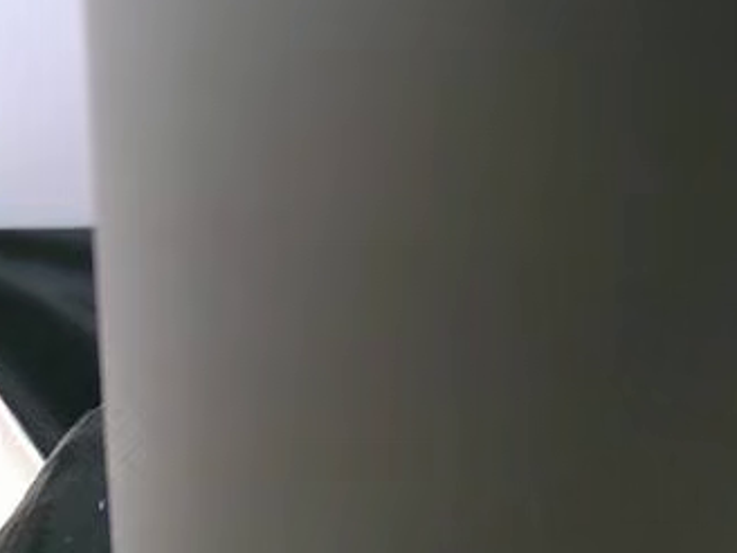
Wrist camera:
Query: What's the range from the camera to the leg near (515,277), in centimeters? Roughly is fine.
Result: About 5 cm
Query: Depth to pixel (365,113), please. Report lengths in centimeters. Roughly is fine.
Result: About 5 cm
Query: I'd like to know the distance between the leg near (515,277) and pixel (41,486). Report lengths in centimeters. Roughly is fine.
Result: About 4 cm
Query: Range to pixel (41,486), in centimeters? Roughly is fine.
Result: About 7 cm
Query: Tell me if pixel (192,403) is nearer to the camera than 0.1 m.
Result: Yep
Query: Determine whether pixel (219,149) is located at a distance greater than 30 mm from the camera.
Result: Yep
